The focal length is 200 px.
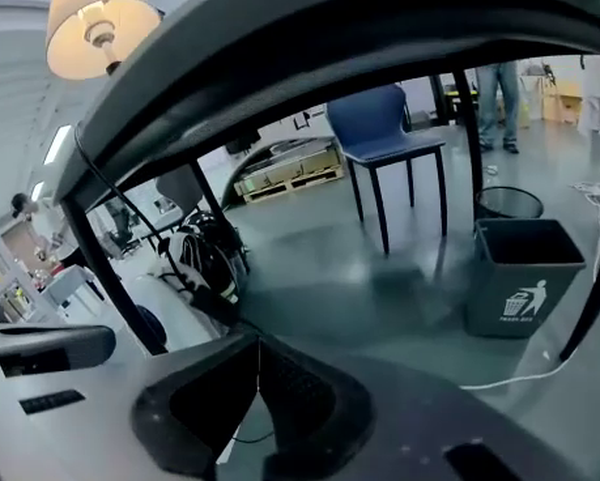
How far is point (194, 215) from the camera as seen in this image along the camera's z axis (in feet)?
3.481

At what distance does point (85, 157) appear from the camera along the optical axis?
143 millimetres

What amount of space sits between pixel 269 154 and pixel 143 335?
88.47 inches

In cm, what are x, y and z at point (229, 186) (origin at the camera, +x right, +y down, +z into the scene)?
(-86.3, -68.7, 230.9)

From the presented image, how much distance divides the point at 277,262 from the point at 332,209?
0.631 metres

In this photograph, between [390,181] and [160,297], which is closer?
[160,297]

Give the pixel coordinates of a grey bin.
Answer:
[520,271]

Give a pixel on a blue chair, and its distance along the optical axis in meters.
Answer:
(390, 127), 0.963 meters

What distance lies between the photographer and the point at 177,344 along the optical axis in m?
0.548

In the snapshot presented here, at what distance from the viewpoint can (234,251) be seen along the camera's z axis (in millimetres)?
974

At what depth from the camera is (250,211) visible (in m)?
2.137

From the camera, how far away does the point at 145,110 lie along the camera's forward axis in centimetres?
13.4

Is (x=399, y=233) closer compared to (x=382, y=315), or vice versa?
(x=382, y=315)

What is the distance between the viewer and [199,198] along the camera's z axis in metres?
1.355

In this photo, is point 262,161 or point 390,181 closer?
point 390,181

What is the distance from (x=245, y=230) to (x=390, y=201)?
3.844 ft

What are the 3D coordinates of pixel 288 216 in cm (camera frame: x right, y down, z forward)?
(-9.6, -20.5, 167.3)

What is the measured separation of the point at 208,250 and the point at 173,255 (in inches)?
7.31

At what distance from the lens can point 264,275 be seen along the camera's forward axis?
1.074 metres
